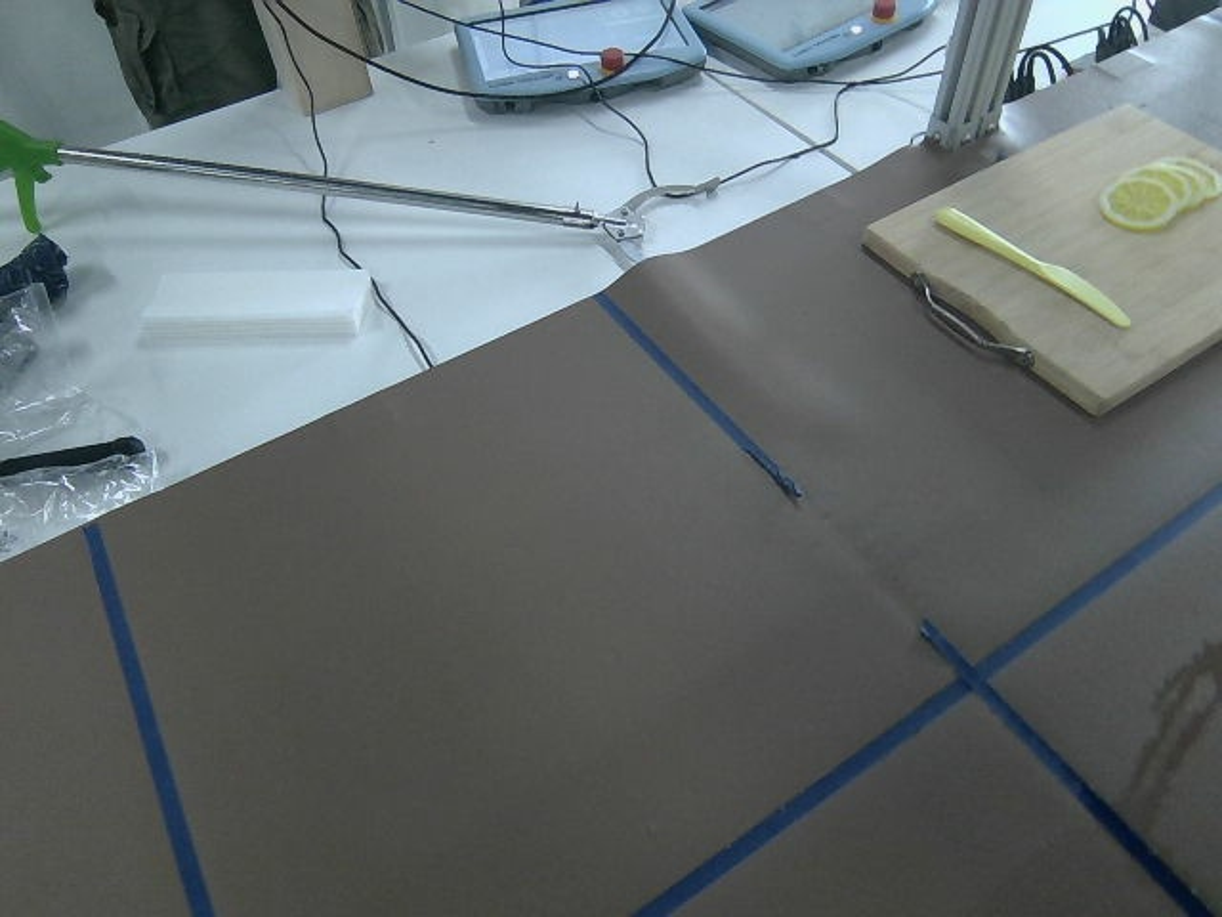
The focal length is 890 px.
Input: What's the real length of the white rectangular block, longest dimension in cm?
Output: 21.8 cm, roughly.
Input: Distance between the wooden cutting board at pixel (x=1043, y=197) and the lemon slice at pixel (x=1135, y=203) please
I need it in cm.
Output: Just about 7.0 cm.
